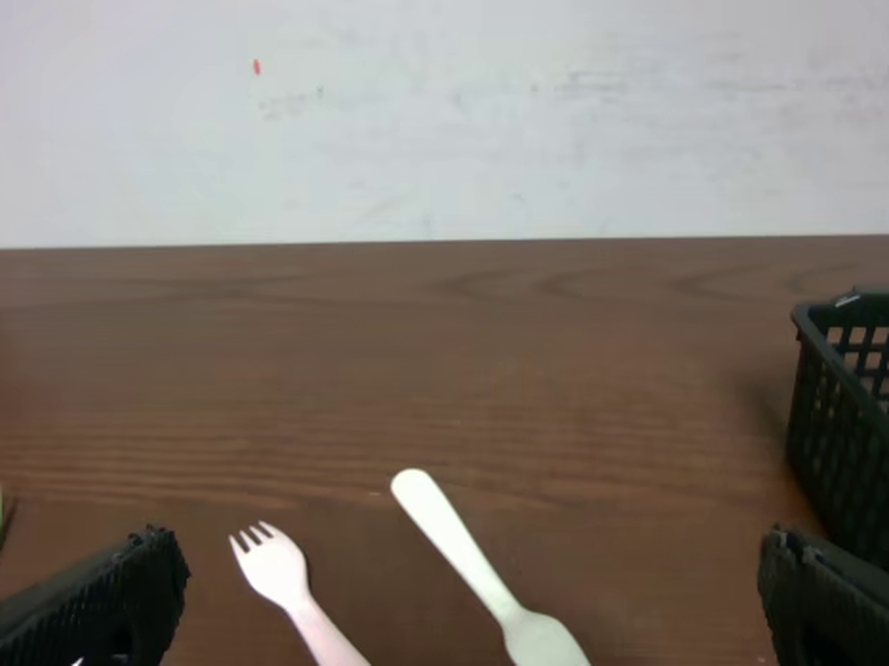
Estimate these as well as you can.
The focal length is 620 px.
The remaining forward travel before the fingers are even with the white plastic handle at (425, 503) is 183 mm.
Along its own axes, the gripper should go toward the white plastic fork at (543, 647) by 32 mm to the right and 147 mm down.
To be level with the white plastic fork at (543, 647), the gripper must still advance 98 mm.
From the hand's current position, the white plastic handle at (425, 503) is to the left.
